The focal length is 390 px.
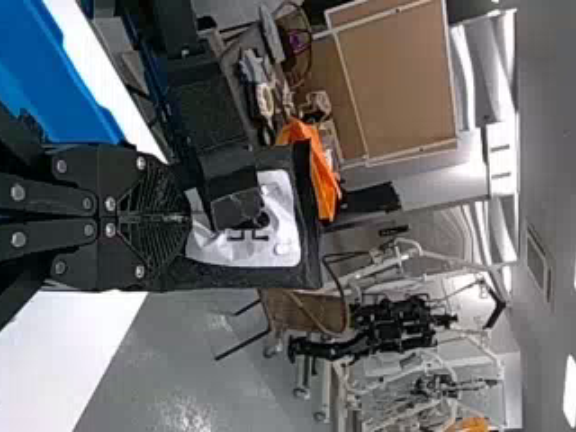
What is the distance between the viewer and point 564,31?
3.035m

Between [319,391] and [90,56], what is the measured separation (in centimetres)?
371.5

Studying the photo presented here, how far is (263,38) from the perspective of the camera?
5.323ft

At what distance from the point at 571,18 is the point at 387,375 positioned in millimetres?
4143

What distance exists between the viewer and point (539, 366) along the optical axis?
5238mm

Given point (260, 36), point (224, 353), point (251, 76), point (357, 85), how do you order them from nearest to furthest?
point (251, 76), point (260, 36), point (224, 353), point (357, 85)

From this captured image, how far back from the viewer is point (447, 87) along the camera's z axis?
3.306m

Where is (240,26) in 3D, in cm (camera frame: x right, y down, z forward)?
(-37.1, -149.4, 307.4)

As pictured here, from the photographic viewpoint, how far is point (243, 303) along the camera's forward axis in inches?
105.86

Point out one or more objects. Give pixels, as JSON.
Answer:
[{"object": "packet", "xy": [287, 258]}]

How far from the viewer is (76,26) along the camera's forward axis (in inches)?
22.72

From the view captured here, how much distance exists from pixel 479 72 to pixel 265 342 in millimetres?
3489

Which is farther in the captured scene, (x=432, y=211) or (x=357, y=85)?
(x=432, y=211)

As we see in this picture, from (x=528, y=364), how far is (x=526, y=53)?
177.23 inches

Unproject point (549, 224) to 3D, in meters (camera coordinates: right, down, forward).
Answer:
(2.836, 0.088, 4.051)

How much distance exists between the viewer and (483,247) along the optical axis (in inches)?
206.72

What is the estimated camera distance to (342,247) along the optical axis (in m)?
5.245

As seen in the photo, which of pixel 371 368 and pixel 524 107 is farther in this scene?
pixel 371 368
